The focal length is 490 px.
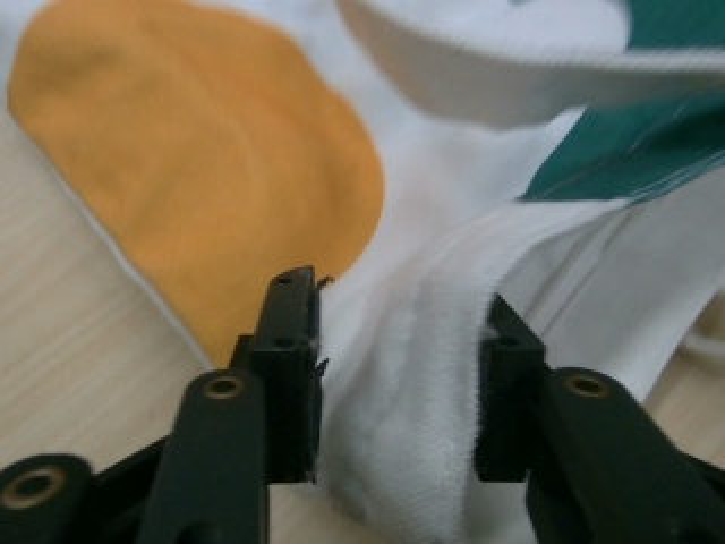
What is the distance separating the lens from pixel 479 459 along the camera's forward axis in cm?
8.0

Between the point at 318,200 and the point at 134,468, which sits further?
the point at 318,200

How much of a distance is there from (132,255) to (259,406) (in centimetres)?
11.2

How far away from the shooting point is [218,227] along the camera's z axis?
0.156 m

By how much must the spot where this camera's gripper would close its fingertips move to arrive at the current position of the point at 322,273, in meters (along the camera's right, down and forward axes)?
(-0.016, -0.007, 0.048)

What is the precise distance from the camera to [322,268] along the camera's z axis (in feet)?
0.531

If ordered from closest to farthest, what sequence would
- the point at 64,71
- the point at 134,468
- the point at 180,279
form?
the point at 134,468
the point at 180,279
the point at 64,71

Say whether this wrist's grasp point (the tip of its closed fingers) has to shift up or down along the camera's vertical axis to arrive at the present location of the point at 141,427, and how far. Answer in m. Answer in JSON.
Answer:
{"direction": "down", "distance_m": 0.038}

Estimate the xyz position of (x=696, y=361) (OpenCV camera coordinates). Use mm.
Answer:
(92, 25, 140)

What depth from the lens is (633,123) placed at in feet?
0.572

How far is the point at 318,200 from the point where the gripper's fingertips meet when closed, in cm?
6.5

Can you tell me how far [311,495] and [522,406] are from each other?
0.239 feet

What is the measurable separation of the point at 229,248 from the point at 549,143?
11.5 centimetres

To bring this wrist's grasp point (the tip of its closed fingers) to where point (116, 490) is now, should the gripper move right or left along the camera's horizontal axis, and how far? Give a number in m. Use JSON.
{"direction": "left", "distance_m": 0.035}

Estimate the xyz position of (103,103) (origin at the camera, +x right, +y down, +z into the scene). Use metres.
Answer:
(-0.095, -0.062, 0.174)

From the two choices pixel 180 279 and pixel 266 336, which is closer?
pixel 266 336

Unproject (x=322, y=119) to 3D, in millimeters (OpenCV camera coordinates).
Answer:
(-15, -58, 185)

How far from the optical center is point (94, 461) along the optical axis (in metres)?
0.134

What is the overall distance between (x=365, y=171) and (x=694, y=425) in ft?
0.406

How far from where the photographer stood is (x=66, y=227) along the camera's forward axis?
18.2cm

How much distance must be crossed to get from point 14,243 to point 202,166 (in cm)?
8.4

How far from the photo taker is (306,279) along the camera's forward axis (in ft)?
0.337

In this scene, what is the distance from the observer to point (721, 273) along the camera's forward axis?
0.465 ft

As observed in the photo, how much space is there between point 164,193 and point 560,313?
131 mm

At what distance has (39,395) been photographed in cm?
14.8

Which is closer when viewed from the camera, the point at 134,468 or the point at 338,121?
the point at 134,468

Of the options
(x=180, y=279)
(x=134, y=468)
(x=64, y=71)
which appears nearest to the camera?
(x=134, y=468)
